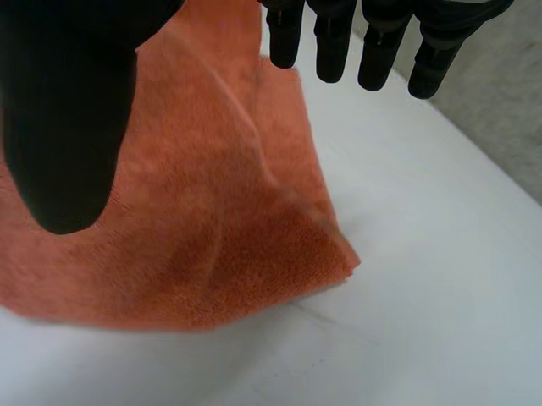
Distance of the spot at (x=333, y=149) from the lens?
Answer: About 14.2 in.
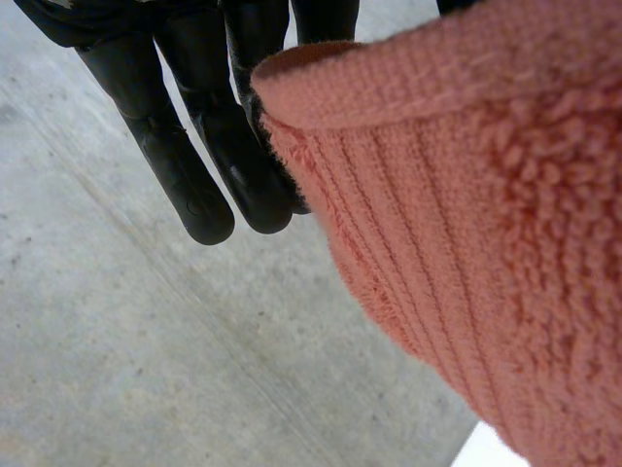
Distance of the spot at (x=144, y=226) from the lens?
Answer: About 28.1 in.
